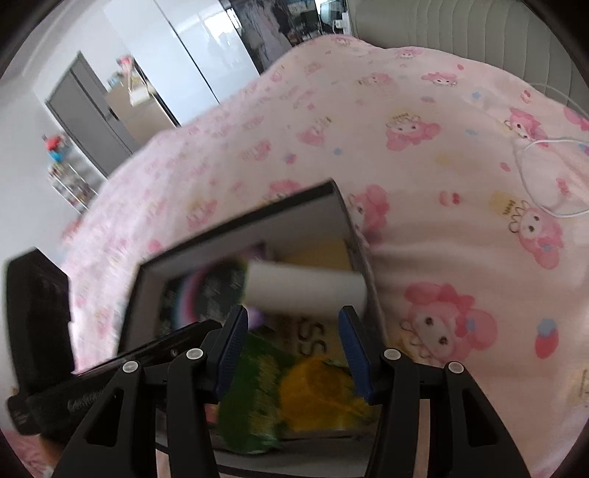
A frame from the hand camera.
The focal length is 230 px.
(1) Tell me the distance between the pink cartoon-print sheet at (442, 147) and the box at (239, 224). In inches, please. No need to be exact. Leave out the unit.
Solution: 11
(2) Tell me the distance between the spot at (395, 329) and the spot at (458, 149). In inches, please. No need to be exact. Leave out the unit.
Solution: 9
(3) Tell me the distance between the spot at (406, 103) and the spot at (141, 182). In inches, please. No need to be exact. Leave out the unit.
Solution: 34
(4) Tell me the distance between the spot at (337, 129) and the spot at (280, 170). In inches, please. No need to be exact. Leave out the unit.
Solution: 5
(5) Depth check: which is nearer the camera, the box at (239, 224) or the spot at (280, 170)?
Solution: box at (239, 224)
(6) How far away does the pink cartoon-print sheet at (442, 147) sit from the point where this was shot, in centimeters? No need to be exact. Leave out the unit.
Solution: 22
